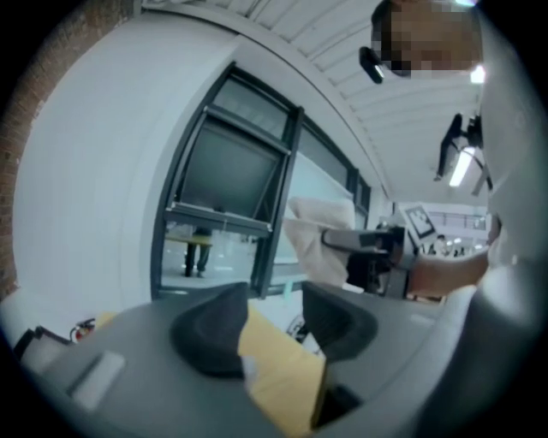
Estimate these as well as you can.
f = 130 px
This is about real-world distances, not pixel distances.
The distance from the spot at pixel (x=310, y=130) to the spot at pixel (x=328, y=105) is 1.4 feet.
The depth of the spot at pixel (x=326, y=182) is 5.9 feet.
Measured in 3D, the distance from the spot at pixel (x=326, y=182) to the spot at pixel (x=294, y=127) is 3.0 feet.
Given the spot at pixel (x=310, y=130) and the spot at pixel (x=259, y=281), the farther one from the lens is the spot at pixel (x=310, y=130).
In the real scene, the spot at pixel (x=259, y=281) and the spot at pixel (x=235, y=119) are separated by 4.9 feet, point to point.
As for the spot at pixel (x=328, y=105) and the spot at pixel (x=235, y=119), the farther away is the spot at pixel (x=328, y=105).
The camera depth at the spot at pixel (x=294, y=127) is 4.1 feet.
